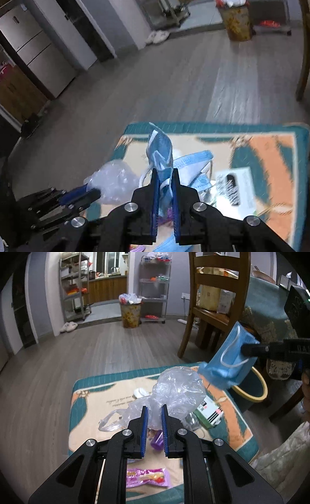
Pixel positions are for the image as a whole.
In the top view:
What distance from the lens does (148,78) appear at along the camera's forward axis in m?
1.238

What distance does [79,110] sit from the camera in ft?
4.898

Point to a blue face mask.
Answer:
[160, 148]

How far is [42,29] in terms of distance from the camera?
1.891 m

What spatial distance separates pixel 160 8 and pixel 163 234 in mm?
2659

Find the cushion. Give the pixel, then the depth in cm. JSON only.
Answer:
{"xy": [272, 146], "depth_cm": 29.2}

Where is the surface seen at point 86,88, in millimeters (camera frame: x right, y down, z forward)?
(-799, -441, 1826)

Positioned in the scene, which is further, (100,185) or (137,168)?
(137,168)

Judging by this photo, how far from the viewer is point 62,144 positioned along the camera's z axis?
125.1cm

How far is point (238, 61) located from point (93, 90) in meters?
1.347

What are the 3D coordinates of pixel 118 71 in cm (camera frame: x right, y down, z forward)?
(-37.4, -54.3, 163.1)

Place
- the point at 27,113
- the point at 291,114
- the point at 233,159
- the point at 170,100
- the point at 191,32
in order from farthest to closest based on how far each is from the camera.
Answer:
1. the point at 27,113
2. the point at 191,32
3. the point at 170,100
4. the point at 291,114
5. the point at 233,159

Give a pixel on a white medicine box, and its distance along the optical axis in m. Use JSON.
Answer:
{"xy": [235, 188], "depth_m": 0.287}

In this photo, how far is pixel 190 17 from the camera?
1.991m

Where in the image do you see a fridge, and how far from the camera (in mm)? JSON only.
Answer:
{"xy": [35, 49], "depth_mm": 1874}

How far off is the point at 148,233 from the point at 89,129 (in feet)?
3.927

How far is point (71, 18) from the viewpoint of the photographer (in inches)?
84.37

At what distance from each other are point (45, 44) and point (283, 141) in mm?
2914

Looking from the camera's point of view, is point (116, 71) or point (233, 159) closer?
point (233, 159)

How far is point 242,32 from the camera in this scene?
3.184 ft

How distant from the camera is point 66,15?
2008 millimetres
